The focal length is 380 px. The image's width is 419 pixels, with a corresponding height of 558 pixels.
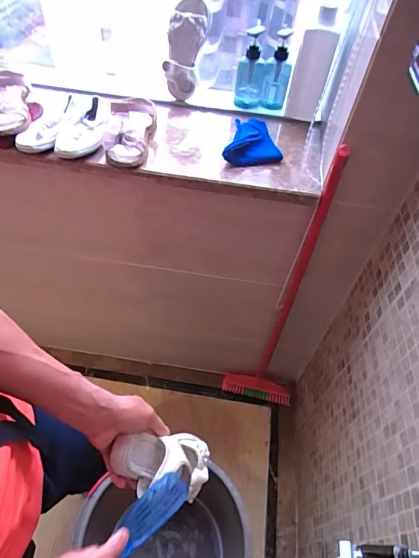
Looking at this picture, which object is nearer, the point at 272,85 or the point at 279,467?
the point at 272,85

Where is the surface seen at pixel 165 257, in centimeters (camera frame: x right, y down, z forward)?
(-11.2, -5.6, 97.7)

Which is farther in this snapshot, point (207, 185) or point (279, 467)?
point (279, 467)

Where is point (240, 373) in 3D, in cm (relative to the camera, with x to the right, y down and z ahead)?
(11.3, 34.2, 137.6)

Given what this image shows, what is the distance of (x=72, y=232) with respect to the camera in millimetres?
956

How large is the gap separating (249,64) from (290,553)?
126.7cm

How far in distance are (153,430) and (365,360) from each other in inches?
19.24

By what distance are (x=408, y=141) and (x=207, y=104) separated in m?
0.510

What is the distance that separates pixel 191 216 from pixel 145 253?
0.201 metres

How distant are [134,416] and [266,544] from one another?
0.881 m

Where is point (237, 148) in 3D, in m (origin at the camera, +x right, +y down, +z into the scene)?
(0.057, -0.264, 0.771)

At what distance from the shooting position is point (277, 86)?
0.845 meters

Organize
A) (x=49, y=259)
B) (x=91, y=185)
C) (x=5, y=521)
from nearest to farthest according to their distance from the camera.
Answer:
1. (x=5, y=521)
2. (x=91, y=185)
3. (x=49, y=259)

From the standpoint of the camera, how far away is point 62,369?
1.516 ft

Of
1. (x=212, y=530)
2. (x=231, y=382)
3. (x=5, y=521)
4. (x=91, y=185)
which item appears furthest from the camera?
(x=231, y=382)

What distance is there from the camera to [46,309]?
121.2 centimetres

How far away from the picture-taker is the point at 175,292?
1079mm

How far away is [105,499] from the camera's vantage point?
64.1 centimetres

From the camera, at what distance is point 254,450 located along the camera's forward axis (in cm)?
124.8

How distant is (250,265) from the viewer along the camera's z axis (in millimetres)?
945

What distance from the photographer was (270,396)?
133.5 centimetres

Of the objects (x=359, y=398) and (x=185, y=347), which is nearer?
(x=359, y=398)

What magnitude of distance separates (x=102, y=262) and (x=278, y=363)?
0.673 meters
